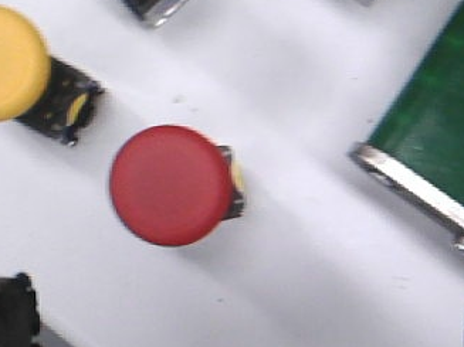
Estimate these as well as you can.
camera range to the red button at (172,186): 21.6 centimeters
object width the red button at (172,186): 3.8 centimeters
